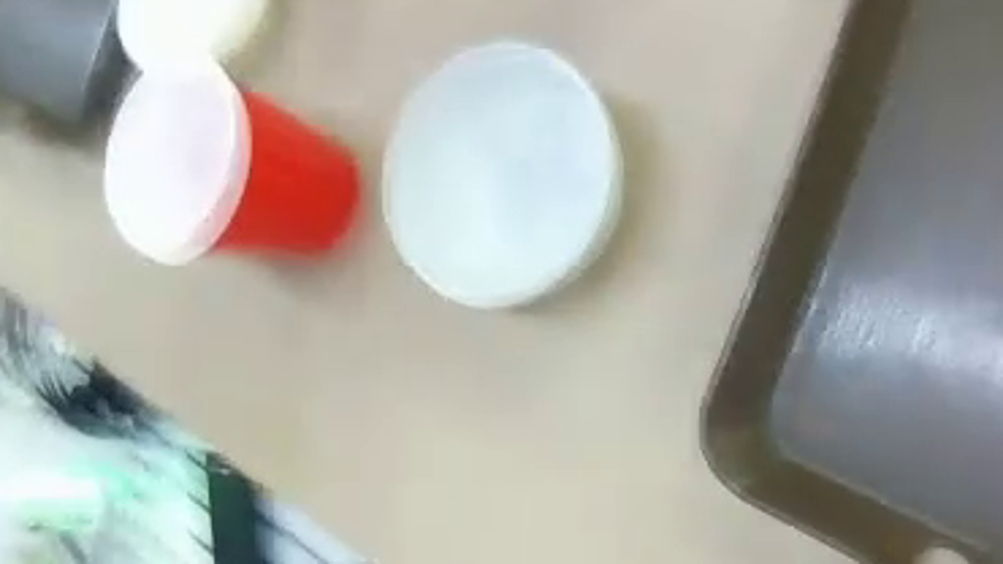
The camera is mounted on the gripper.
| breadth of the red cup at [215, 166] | 4 inches |
